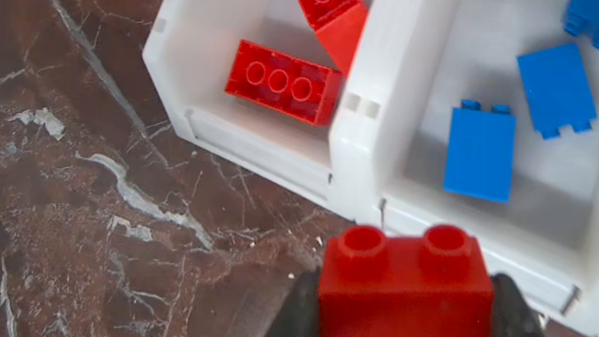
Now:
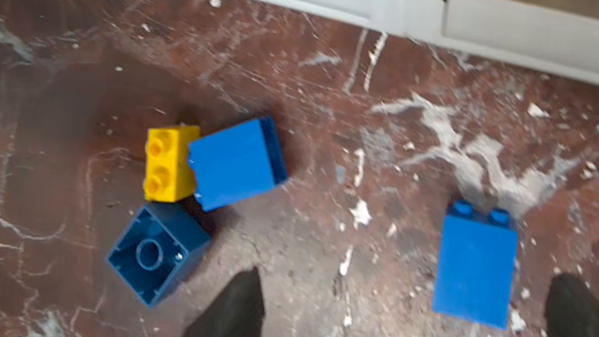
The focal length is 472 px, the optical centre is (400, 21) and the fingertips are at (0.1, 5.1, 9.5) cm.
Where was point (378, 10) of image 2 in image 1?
[576, 315]
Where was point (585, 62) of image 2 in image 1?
out of view
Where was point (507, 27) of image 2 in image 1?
out of view
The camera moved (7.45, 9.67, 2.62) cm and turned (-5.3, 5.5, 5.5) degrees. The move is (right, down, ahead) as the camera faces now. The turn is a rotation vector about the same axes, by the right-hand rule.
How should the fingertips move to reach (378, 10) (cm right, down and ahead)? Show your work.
Same point in image 1: (576, 315)
Lens distortion: small, but non-square pixels can throw off triangulation
Estimated depth ≈ 19.4 cm
Right of the camera = (x - centre x) * depth / focal length = (378 - 400) * 19.4 / 472 = -0.9 cm
Down from the camera = (y - centre y) * depth / focal length = (10 - 21) * 19.4 / 472 = -0.5 cm
From the fingertips = (right, down, depth) - fingertips = (-0.9, -0.5, 19.4) - (0.1, 5.1, 9.5) = (-1.0, -5.6, 9.9) cm
Between the fingers? no
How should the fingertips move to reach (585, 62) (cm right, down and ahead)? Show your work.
Same point in image 1: out of view, so can't triangulate
Estimated depth ≈ 18.2 cm
Right of the camera = (x - centre x) * depth / focal length = (585 - 400) * 18.2 / 472 = 7.1 cm
Down from the camera = (y - centre y) * depth / focal length = (62 - 21) * 18.2 / 472 = 1.6 cm
From the fingertips = (right, down, depth) - fingertips = (7.1, 1.6, 18.2) - (0.1, 5.1, 9.5) = (7.0, -3.5, 8.7) cm
Between the fingers? no
